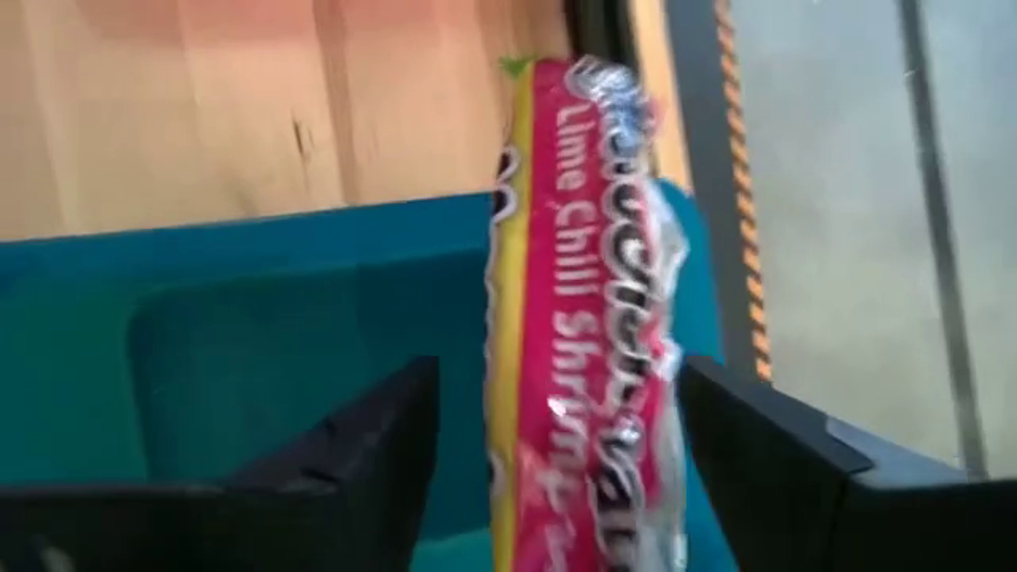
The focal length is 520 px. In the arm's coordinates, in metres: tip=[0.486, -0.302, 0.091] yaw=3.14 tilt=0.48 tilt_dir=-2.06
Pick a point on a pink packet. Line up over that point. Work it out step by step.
Pink packet: at (580, 320)
Going straight down, the gripper lands at: (568, 373)
Offset right in the image: about -0.006 m (measured parallel to the ground, though from here the point appears right of the landing spot)
Offset up in the image: about 0.012 m
Image right, in the arm's axes = (cos(yaw), sin(yaw)) = (cos(3.14), sin(3.14)) = (-1.000, 0.002)
Image up, in the arm's axes = (-sin(yaw), cos(yaw)) = (-0.002, -1.000)
Move = offset right * image right + offset up * image up = -0.006 * (-1.000, 0.002) + 0.012 * (-0.002, -1.000) = (0.006, -0.012) m
Goal = tip + move = (0.486, -0.302) + (0.006, -0.012) = (0.492, -0.314) m
Length of the move = sqrt(0.006^2 + (-0.012)^2) = 0.013 m
Already lined up (within 0.02 m)? 0.013 < 0.02, so yes
